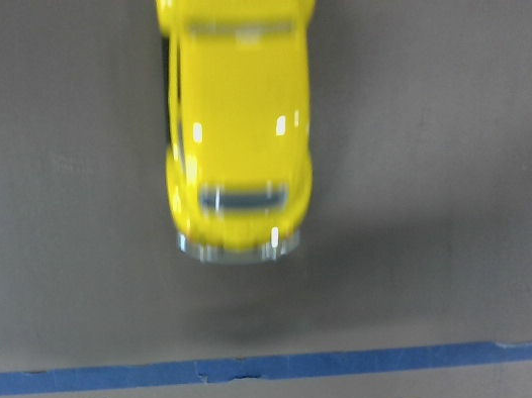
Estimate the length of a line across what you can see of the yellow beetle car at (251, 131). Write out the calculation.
True span ≈ 3.9 cm
Endpoints: (169, 131), (308, 131)
Span in the image = 308 - 169 = 139 px
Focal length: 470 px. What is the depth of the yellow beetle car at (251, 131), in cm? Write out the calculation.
Depth = focal length × true span / span in the image = 470 × 3.9 / 139 = 13.2 cm
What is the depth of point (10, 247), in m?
0.167
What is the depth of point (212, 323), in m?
0.176
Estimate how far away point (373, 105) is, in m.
0.161
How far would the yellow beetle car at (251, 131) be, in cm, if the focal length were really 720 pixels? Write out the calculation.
Depth = focal length × true span / span in the image = 720 × 3.9 / 139 = 20.2 cm
